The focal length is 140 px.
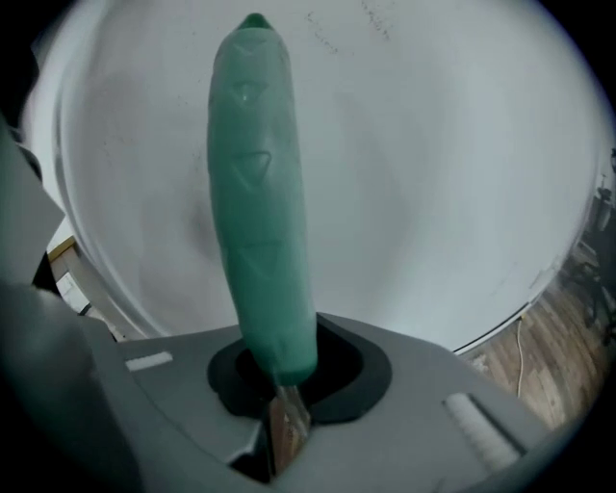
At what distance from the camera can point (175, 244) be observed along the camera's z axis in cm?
12.1

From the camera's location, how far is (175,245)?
0.121 meters

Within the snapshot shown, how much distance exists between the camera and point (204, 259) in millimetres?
128

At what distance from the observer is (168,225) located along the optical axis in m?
0.114

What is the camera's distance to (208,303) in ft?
0.515

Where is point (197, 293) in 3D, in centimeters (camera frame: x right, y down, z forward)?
(-13.0, 6.2, 15.1)

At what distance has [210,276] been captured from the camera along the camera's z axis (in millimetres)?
137

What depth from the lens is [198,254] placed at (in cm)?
12.6

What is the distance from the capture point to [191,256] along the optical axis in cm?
12.6

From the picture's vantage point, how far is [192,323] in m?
0.173
